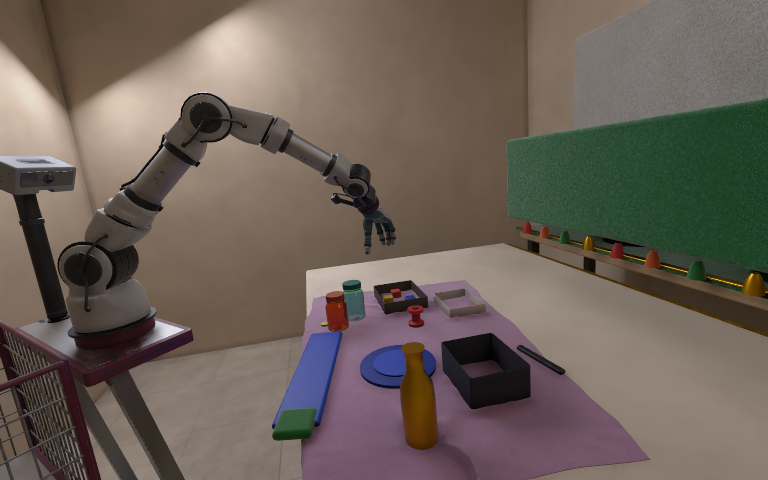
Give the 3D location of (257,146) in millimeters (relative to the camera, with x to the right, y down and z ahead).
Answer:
(-855, -632, 2497)

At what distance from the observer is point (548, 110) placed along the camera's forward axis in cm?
262.4

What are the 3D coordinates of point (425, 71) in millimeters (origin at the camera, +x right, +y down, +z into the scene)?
(297, -1204, 2641)

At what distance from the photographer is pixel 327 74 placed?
250.9 cm

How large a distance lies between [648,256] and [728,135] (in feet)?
1.427

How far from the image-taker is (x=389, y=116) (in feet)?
8.673

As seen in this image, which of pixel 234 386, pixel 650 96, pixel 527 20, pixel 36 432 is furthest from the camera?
pixel 527 20

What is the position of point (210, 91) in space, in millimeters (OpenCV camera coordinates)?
(-1119, -957, 2382)

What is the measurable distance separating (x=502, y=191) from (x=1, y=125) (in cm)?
298.6

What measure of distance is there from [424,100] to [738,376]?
2.353 m

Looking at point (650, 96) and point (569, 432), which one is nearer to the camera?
point (569, 432)

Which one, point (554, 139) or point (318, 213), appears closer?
point (554, 139)

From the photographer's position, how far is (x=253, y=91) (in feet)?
7.984

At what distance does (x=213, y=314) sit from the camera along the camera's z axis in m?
2.631

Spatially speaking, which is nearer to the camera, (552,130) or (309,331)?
(309,331)

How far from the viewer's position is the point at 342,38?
97.99 inches

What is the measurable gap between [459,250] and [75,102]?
96.88 inches

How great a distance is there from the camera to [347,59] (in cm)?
251.9

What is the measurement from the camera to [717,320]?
98.9 centimetres

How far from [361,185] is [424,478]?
2.131 ft

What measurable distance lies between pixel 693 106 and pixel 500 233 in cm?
153.5

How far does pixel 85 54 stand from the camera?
7.253 feet

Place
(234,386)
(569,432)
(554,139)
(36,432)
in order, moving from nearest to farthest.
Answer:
(569,432) < (36,432) < (554,139) < (234,386)
